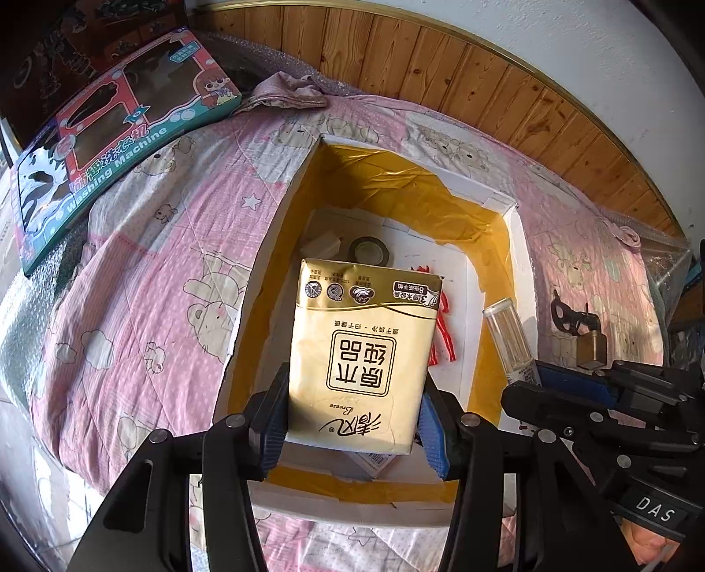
Prompt: is the spot at (x=476, y=290) closer than 0.8 metres to the camera
True or false?
Response: true

Prompt: What's the length of the vector from the spot at (x=218, y=314) to the spot at (x=389, y=203)? I need it in meters. A rough figure will do.
Response: Around 0.23 metres, point to point.

Prompt: How much further away from here is the spot at (x=423, y=71) than the spot at (x=194, y=454)? I need it in meters. A rough figure will do.
Response: The spot at (x=423, y=71) is 0.32 metres farther back.

